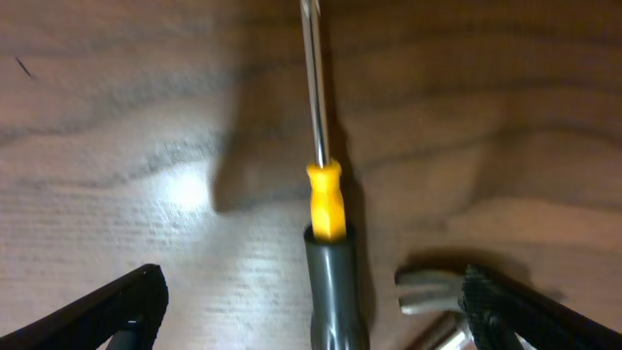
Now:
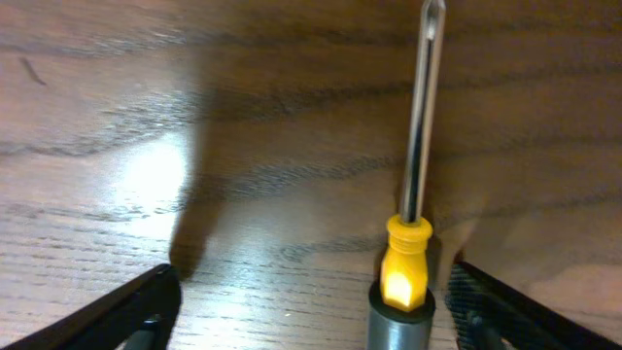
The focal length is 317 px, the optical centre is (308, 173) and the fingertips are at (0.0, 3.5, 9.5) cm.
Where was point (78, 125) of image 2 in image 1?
[66, 109]
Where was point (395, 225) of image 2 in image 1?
[311, 170]
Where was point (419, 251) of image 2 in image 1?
[332, 187]
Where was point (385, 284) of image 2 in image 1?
[313, 221]
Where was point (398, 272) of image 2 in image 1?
[320, 208]
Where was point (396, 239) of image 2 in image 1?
[314, 181]
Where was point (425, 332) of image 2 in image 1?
[349, 256]
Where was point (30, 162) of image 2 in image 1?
[30, 143]
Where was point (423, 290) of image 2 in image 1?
[342, 221]
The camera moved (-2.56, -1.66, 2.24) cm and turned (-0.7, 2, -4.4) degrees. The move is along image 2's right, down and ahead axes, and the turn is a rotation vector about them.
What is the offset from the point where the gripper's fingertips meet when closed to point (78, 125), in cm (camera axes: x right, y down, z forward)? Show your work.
In image 1: (66, 109)
Lens distortion: small
Without the rotation = (66, 109) rotated by (0.7, -2, 4.4) degrees = (53, 84)
Shift in y = 84 - 125 = -41 px
Pixels from centre = 84 - 173 = -89 px
Depth = (focal length × move down - pixels from centre × move ahead) / shift = (317 × (-1.66) - (-89) × 2.24) / (-41) = (-526.22 - (-199.36)) / (-41) = -326.86 / (-41) = 8.0 cm
Right of the camera = (x - centre x) × depth / focal length = (78 - 308) × 8.0 / 317 = -5.8 cm
Down from the camera = (y - centre y) × depth / focal length = (125 - 173) × 8.0 / 317 = -1.2 cm
Offset = (right, down, depth) - fingertips = (-5.8, -1.2, 8.0) - (0.0, 3.5, 9.5) = (-5.8, -4.7, -1.5) cm
Would the fingertips close on that exact spot? no
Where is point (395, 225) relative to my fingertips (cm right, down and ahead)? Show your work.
In image 1: (311, 170)
Lens distortion: small
Without the rotation = (311, 170) rotated by (0.7, -2, 4.4) degrees = (300, 166)
Shift in x = 300 - 395 = -95 px
Pixels from centre = 300 - 308 = -8 px
Depth = (focal length × move right - pixels from centre × move ahead) / shift = (317 × (-2.56) - (-8) × 2.24) / (-95) = (-811.52 - (-17.92)) / (-95) = -793.6 / (-95) = 8.4 cm
Right of the camera = (x - centre x) × depth / focal length = (395 - 308) × 8.4 / 317 = 2.3 cm
Down from the camera = (y - centre y) × depth / focal length = (225 - 173) × 8.4 / 317 = 1.4 cm
Offset = (right, down, depth) - fingertips = (2.3, 1.4, 8.4) - (0.0, 3.5, 9.5) = (2.3, -2.1, -1.1) cm
Would the fingertips close on that exact spot? no
